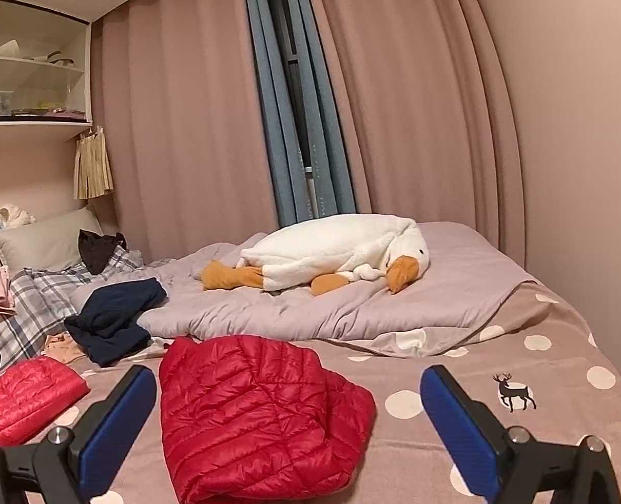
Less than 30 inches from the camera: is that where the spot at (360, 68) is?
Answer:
no
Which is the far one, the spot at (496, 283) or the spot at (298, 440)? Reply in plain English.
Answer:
The farther one is the spot at (496, 283).
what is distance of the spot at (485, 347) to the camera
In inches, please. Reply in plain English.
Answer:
The depth is 22.2 inches.
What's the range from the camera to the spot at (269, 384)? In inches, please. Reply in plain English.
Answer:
15.7 inches from the camera.
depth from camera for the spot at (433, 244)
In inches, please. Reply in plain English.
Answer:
It's 43.8 inches away.
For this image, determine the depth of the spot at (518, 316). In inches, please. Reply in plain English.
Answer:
Approximately 23.5 inches.
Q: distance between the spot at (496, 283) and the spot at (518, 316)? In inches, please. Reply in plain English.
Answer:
Roughly 6.0 inches.
